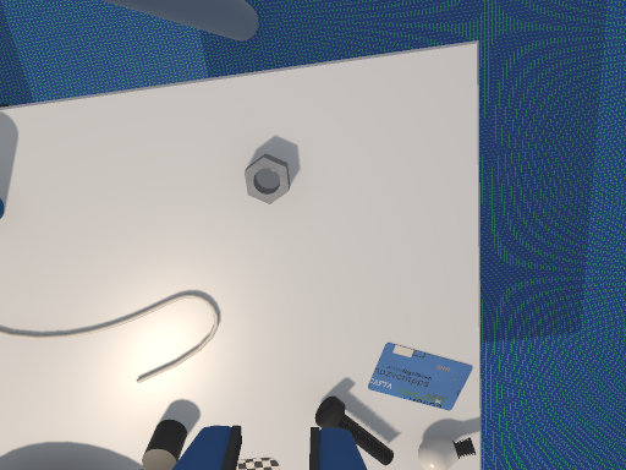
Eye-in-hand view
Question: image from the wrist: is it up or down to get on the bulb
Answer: down

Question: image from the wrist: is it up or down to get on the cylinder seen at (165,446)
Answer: down

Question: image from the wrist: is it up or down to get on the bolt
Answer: down

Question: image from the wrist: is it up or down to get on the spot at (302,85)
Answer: up

